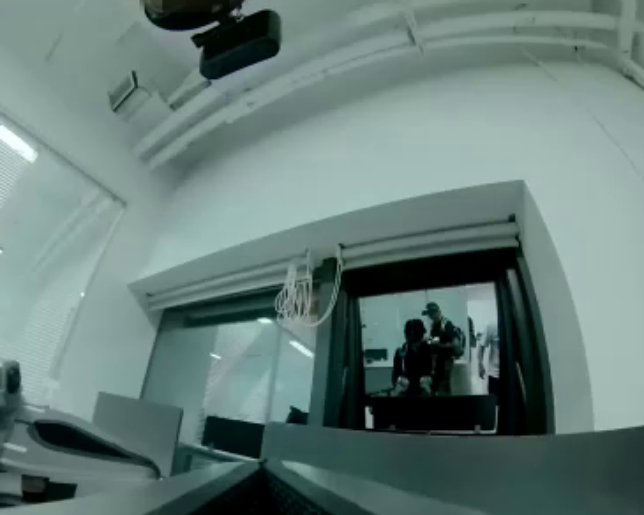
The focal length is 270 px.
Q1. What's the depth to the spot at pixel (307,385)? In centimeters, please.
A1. About 122.7 centimeters.

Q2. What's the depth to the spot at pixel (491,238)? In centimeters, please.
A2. About 99.6 centimeters.

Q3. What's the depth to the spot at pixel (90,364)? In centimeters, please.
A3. About 116.6 centimeters.

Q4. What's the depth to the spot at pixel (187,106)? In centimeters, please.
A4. About 163.6 centimeters.

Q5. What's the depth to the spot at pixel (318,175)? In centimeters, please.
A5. About 129.7 centimeters.

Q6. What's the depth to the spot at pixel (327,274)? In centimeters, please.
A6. About 122.1 centimeters.

